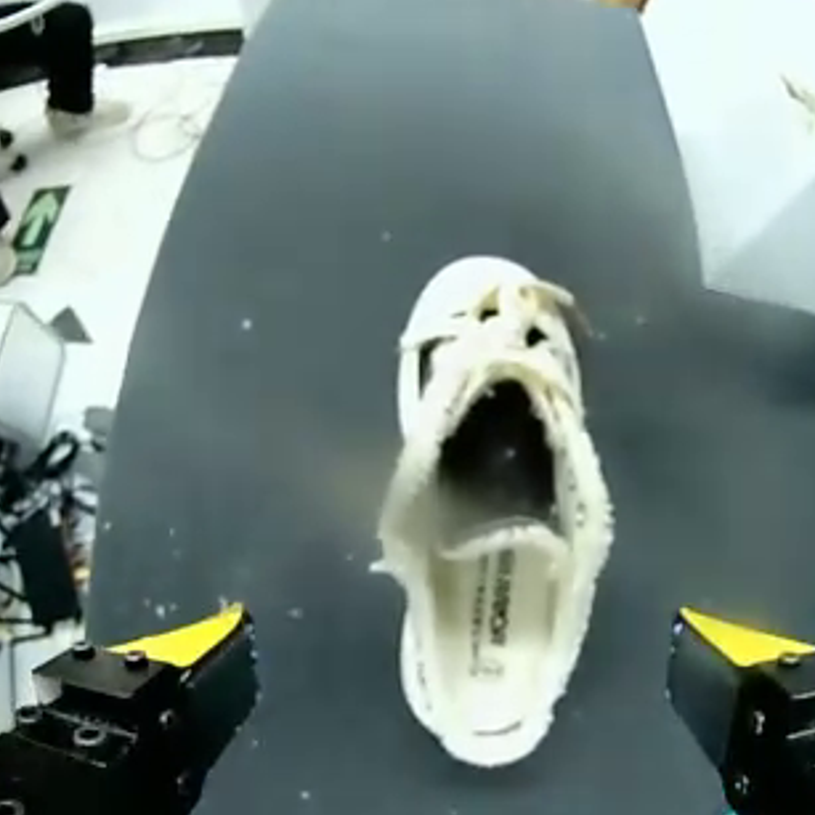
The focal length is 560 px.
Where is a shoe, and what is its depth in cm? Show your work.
Location: (495, 524)
Opposite edges: (385, 499), (612, 527)
Size in the image = sqrt((612 - 385)^2 + (527 - 499)^2) = 229 px
Physical size ≈ 8.9 cm
Depth = focal length * physical size / size in the image = 560 * 8.9 / 229 = 21.8 cm
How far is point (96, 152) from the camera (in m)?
1.190
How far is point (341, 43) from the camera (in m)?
0.407
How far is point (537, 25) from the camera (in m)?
0.454
